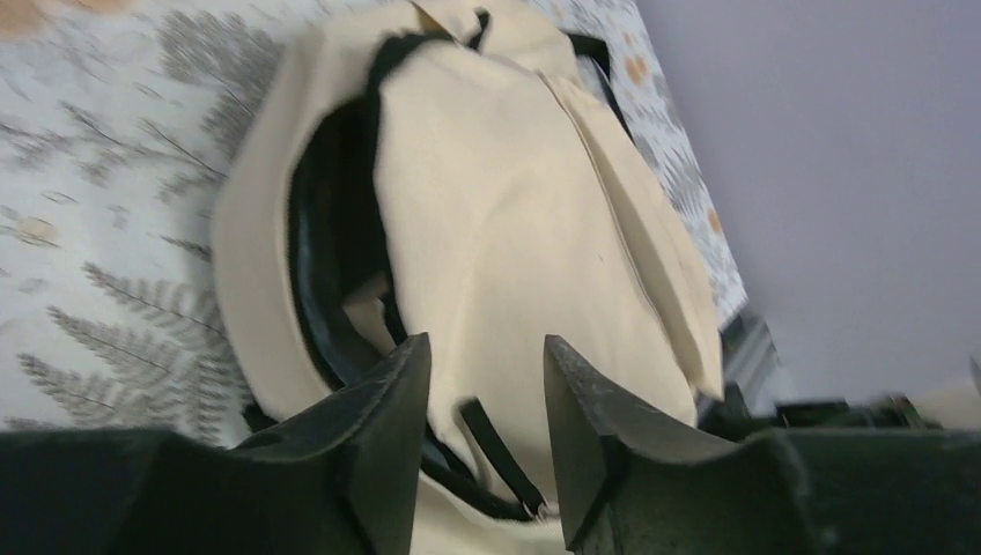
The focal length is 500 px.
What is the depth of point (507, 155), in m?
0.22
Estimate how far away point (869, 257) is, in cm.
64.8
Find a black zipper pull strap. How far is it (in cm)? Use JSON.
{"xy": [499, 456], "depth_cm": 20.2}
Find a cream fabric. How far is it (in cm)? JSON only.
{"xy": [543, 248], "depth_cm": 23.0}
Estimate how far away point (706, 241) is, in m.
0.66
